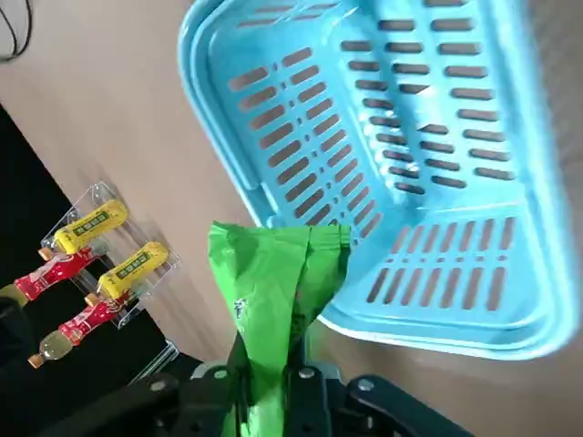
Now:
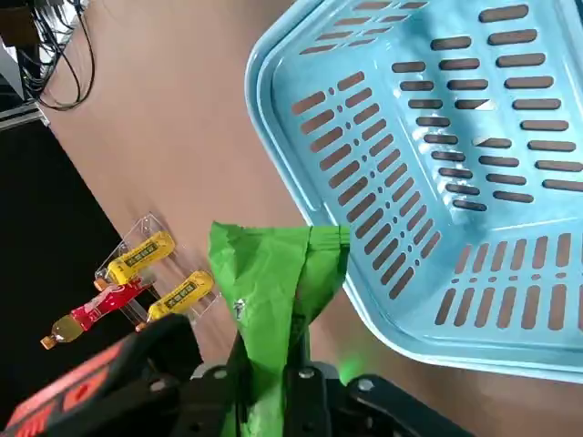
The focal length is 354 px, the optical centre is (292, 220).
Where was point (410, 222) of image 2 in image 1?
[351, 203]
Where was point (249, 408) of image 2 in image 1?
moved
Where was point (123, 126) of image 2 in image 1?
[68, 85]
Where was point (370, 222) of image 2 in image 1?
[309, 202]
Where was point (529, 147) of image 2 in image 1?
[464, 135]
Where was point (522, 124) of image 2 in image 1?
[459, 112]
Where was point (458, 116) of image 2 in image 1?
[402, 100]
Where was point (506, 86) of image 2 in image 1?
[445, 73]
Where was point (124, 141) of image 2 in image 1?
[70, 102]
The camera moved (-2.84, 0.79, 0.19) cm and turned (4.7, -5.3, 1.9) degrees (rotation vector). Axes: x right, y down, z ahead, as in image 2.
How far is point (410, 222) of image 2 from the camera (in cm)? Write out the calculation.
Same point in image 1: (351, 203)
Lens distortion: small
With the camera's turn undone = (351, 203) rotated by (-4.7, 5.3, -1.9) degrees = (385, 229)
Parallax in x = 385 - 410 = -25 px
Pixels from centre = 385 - 292 = 93 px
Depth = (focal length * move right - pixels from centre * move ahead) / parallax = (354 * (-2.84) - 93 * 0.19) / (-25) = (-1005.36 - 17.67) / (-25) = -1023.03 / (-25) = 40.9 cm
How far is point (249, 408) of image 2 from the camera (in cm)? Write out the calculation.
Same point in image 1: it moved, so can't triangulate
Depth by eye: about 12.0 cm
